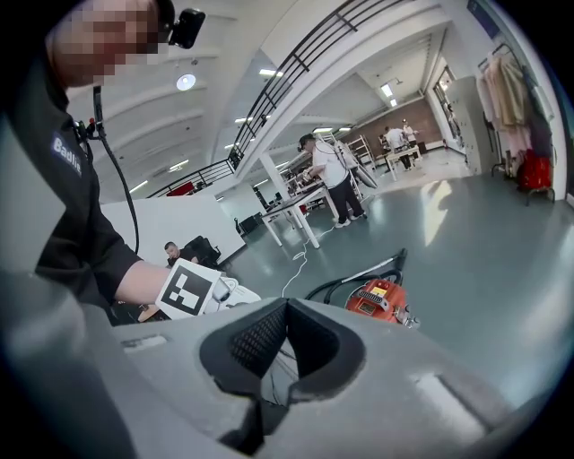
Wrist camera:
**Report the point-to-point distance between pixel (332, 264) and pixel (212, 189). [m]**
About 5.56 m.

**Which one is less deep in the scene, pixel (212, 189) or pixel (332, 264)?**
Pixel (332, 264).

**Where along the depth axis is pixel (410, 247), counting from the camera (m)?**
About 1.00 m.

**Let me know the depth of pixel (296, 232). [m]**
About 3.13 m.

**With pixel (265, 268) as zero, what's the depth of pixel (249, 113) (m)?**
About 0.98 m.

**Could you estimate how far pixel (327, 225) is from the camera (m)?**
About 2.53 m.

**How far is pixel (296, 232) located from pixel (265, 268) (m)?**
About 1.20 m.

